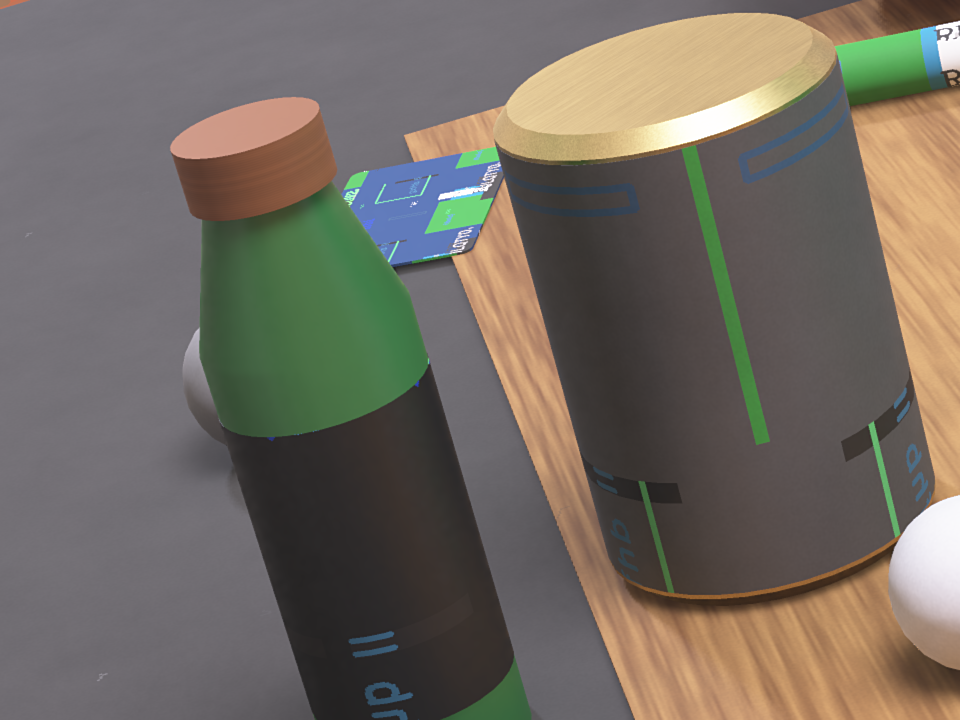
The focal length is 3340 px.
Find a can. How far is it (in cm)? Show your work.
Position in the image: (718, 306)
Edges: (648, 27), (790, 596)
Size in pixels = sqrt((790 - 648)^2 + (596 - 27)^2) = 586 px
True size ≈ 12.7 cm
Distance = focal length * true size / size in pixels = 3340 * 12.7 / 586 = 72.4 cm
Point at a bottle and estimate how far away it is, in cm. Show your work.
Position in the image: (339, 432)
Edges: (231, 458), (439, 396)
Size in pixels = sqrt((439 - 231)^2 + (458 - 396)^2) = 217 px
True size ≈ 4.3 cm
Distance = focal length * true size / size in pixels = 3340 * 4.3 / 217 = 66.2 cm
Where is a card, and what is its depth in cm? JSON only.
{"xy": [426, 204], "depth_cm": 99.9}
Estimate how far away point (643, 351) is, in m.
0.688
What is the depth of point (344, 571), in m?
0.658
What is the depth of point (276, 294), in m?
0.640
